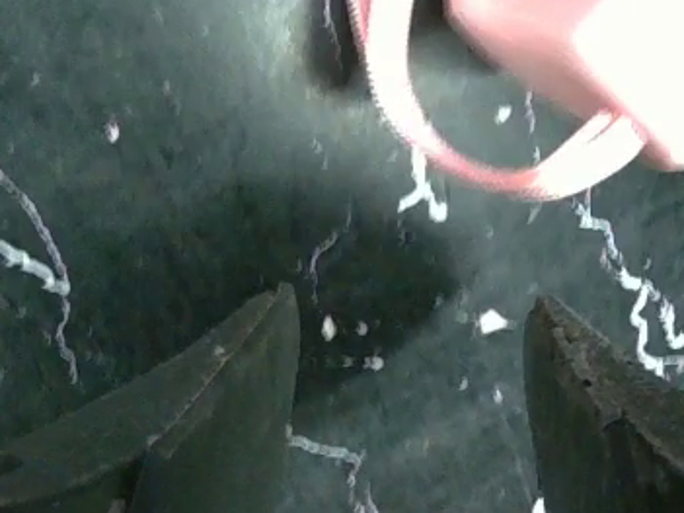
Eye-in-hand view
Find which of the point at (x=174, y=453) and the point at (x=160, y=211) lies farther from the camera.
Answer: The point at (x=160, y=211).
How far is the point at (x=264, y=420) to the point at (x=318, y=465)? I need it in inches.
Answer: 1.8 inches.
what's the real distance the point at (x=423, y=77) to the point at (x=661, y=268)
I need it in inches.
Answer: 2.9 inches.
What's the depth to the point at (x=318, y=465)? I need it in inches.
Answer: 6.7 inches.
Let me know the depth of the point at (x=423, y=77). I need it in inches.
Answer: 5.7 inches.
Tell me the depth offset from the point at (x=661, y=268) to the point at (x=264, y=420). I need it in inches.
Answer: -2.0 inches.
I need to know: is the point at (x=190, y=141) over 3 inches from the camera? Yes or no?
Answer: Yes.
